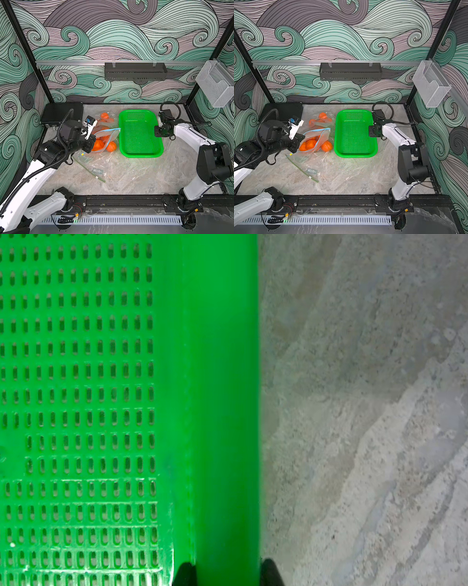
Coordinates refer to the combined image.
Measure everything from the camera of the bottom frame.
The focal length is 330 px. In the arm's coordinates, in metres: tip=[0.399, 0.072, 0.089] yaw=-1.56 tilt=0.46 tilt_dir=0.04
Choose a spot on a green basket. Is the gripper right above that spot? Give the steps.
Green basket: at (227, 356)
Spot straight below the gripper: (224, 578)
Gap right in the picture: about 0.001 m
Gap up in the picture: about 0.058 m
Picture right, in the arm's axes = (cos(yaw), sin(yaw)) = (cos(-1.56), sin(-1.56)) = (0.011, -1.000)
Picture up, in the arm's axes = (-sin(yaw), cos(yaw)) = (1.000, 0.011)
Move = gap right * picture right + gap up * picture up = 0.001 * (0.011, -1.000) + 0.058 * (1.000, 0.011) = (0.058, 0.000) m
New position = tip + move = (0.399, 0.072) + (0.058, 0.000) = (0.457, 0.072) m
Length of the move = sqrt(0.058^2 + 0.000^2) = 0.058 m
Lined up (within 0.02 m)? 0.058 >= 0.02, so no
